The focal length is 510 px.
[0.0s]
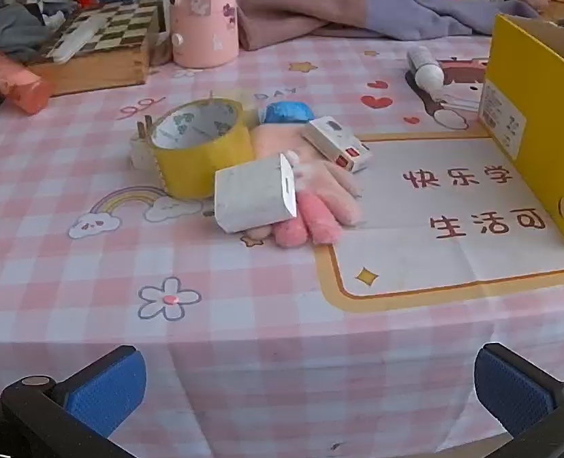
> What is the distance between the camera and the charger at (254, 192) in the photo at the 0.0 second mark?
~0.330 meters
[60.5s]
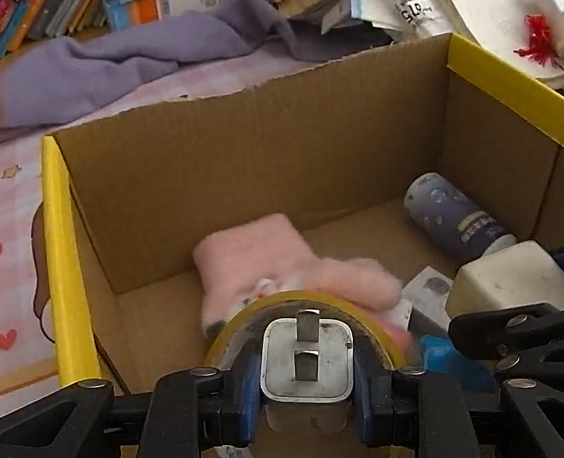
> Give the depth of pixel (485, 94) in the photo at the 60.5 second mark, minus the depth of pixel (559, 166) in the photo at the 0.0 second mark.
-0.085 meters
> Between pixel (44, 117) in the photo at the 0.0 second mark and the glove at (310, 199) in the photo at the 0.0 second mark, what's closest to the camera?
the glove at (310, 199) in the photo at the 0.0 second mark
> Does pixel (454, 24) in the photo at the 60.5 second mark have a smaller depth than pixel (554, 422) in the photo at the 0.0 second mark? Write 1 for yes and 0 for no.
0
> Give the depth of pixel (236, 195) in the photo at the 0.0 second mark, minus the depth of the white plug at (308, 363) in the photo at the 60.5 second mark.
0.211 meters
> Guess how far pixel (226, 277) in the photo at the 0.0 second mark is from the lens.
~0.319 meters
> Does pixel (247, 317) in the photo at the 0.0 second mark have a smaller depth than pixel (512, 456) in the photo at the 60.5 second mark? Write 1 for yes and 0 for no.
0
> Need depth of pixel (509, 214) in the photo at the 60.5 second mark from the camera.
~0.274 meters
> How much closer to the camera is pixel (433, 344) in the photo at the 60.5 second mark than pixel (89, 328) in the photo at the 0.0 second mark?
0.059 meters
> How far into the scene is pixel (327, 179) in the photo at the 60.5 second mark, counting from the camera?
~0.298 meters
